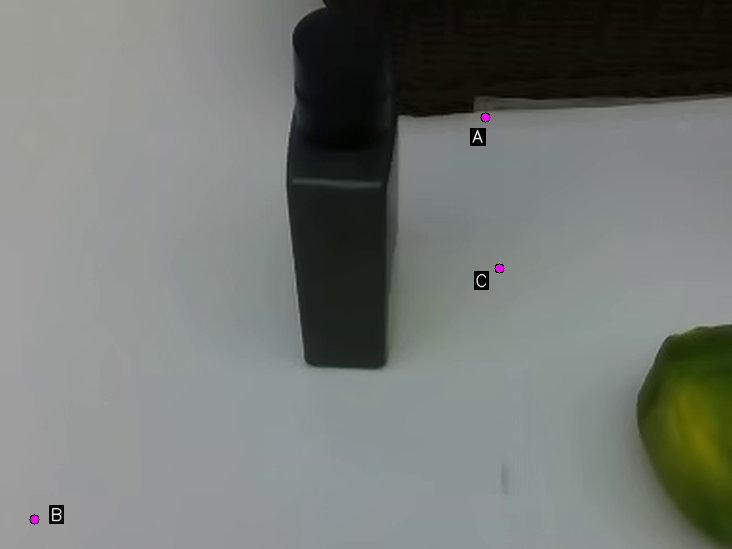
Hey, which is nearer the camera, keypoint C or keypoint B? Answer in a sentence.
Between keypoint C and keypoint B, the lens is nearest to keypoint B.
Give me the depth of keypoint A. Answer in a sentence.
Looking through the camera, keypoint A is about 0.555 m away.
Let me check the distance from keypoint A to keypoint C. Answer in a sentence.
In the real scene, keypoint A and keypoint C are separated by 0.097 m, point to point.
